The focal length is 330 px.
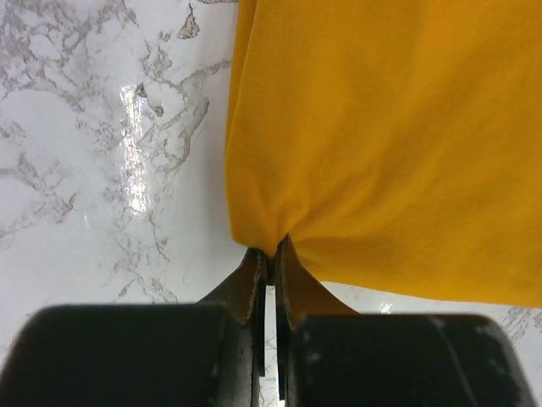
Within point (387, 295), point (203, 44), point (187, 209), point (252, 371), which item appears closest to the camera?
point (252, 371)

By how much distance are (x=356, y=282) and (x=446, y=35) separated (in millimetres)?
111

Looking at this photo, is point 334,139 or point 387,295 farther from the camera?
point 387,295

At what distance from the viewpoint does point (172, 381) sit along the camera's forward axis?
0.030 m

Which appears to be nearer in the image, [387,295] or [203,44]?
[203,44]

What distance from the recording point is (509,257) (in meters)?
0.167

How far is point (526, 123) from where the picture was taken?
0.470 feet

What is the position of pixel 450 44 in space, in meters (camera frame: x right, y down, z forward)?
(0.068, -0.062, 0.127)

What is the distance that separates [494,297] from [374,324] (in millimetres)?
181

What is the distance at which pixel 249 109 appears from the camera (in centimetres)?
12.7

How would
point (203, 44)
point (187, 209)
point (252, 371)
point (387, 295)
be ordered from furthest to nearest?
1. point (387, 295)
2. point (187, 209)
3. point (203, 44)
4. point (252, 371)

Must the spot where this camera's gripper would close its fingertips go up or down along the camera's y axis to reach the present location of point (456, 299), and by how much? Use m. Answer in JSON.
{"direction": "down", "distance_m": 0.031}

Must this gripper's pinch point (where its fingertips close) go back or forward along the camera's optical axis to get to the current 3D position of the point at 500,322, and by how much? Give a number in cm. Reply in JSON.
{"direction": "forward", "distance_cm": 5.2}

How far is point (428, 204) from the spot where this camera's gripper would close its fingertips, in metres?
0.073

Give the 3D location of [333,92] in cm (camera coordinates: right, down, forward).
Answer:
(2.2, -4.3, 12.9)

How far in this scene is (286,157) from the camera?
0.133 meters

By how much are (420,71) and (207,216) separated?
0.104 m

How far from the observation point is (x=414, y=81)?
130mm

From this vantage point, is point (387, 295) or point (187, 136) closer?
point (187, 136)

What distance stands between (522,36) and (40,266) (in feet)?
0.716

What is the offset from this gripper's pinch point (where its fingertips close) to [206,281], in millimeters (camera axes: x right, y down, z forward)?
(-31, 17, 6)

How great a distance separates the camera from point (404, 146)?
0.458 ft

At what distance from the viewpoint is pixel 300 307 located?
7.7 centimetres

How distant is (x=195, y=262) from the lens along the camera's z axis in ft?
0.494

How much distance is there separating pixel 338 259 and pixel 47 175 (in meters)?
0.125

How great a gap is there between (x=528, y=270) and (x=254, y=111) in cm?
16.3

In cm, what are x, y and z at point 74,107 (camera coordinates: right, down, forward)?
(-7.3, -3.6, 12.0)
